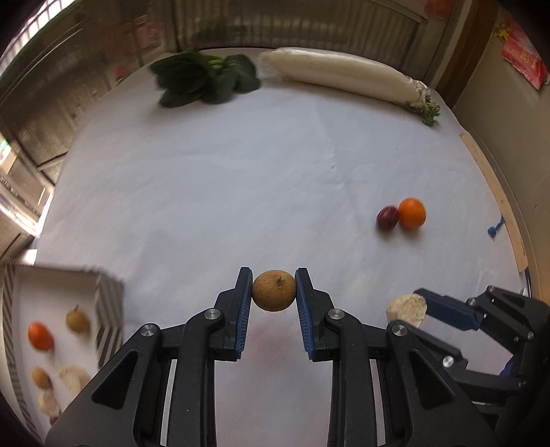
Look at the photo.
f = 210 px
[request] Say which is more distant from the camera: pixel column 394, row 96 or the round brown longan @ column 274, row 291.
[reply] pixel column 394, row 96
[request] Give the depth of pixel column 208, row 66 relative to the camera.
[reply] 22.0 cm
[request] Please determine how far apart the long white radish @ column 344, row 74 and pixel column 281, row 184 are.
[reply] 23.1 cm
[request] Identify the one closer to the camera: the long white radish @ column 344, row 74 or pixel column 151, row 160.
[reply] pixel column 151, row 160
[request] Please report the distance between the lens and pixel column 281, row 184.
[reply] 19.9 cm
